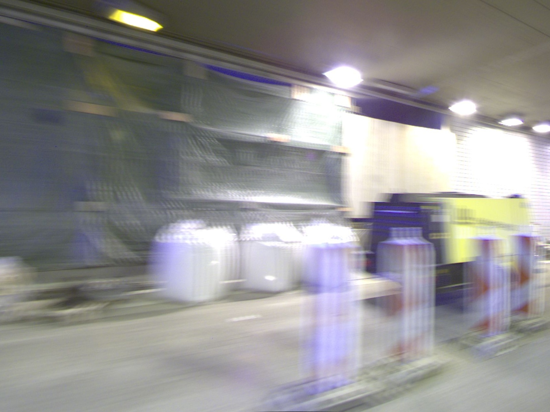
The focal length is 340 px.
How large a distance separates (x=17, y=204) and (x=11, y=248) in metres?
0.64

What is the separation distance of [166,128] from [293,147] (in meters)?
2.71

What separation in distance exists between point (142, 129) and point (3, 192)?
224 cm

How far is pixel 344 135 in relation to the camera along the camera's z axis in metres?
8.24

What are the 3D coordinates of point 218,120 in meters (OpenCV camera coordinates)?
(-1.15, -1.67, 7.01)

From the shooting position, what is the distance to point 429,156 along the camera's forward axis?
9607 mm

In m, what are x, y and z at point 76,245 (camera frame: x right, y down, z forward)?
(-3.19, 0.61, 5.71)

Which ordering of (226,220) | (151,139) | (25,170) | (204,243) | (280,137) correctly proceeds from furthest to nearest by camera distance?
(280,137) → (226,220) → (151,139) → (25,170) → (204,243)

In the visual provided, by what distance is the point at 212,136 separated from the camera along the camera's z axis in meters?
6.90

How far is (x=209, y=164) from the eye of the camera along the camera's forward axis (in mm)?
6972

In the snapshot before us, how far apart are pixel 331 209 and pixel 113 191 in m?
4.65

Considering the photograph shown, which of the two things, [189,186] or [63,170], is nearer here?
[63,170]

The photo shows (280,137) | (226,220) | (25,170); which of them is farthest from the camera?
(280,137)

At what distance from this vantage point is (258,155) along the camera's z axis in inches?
291

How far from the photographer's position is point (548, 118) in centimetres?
1081

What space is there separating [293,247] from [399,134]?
497 cm

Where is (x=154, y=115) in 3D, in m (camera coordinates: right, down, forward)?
(-2.18, -1.59, 6.35)

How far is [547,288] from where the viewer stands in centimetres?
613

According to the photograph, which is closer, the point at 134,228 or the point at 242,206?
the point at 134,228

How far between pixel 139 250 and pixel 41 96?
9.10 ft

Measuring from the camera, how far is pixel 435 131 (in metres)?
9.68

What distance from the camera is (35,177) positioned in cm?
561

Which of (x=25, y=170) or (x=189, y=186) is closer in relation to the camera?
(x=25, y=170)
